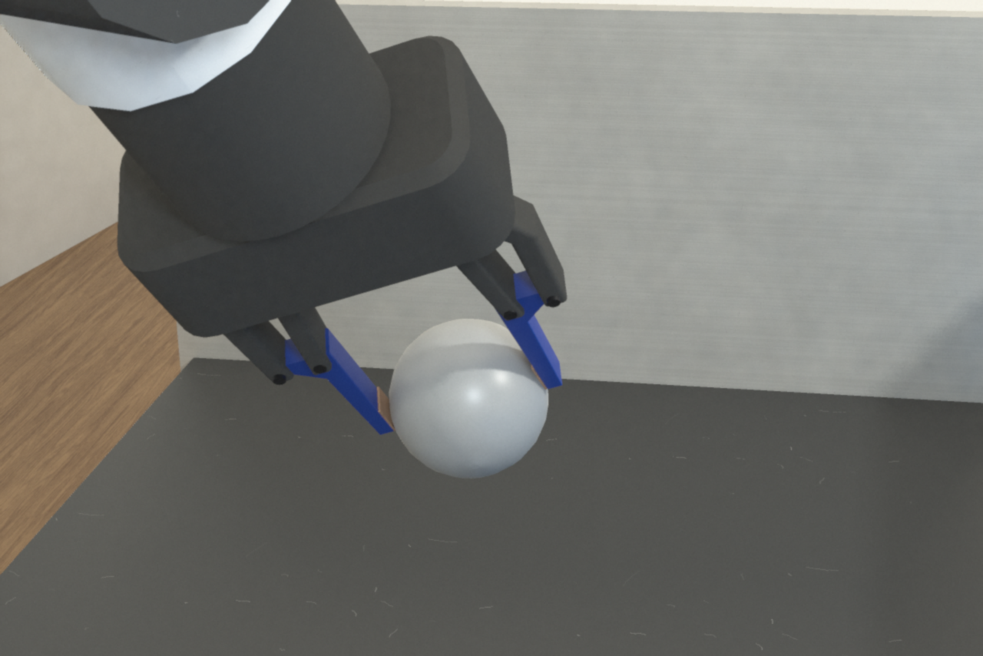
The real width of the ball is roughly 0.053 m.
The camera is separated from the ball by 0.641 m.
